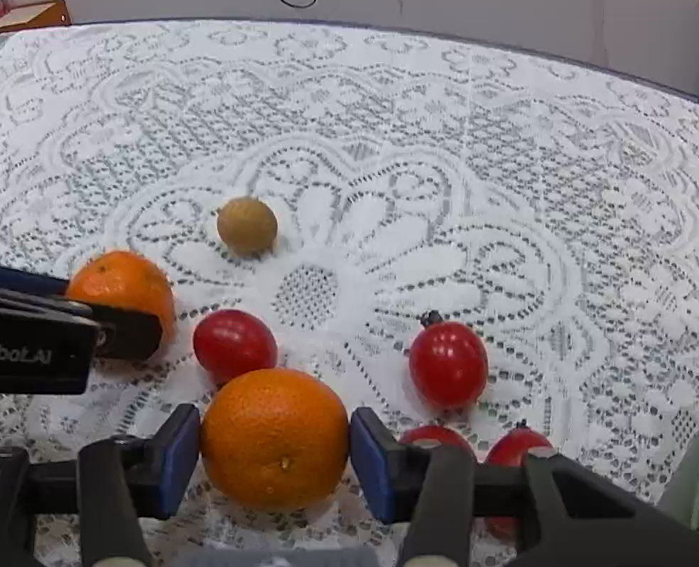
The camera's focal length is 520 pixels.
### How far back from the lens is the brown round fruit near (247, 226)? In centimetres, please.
23.8cm.

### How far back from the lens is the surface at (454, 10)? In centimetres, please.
131.1cm.

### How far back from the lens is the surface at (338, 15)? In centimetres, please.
140.0cm.

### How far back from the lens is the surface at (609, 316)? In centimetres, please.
22.9cm.

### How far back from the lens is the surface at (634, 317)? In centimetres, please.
22.8cm.

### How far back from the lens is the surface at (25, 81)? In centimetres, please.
40.0cm.

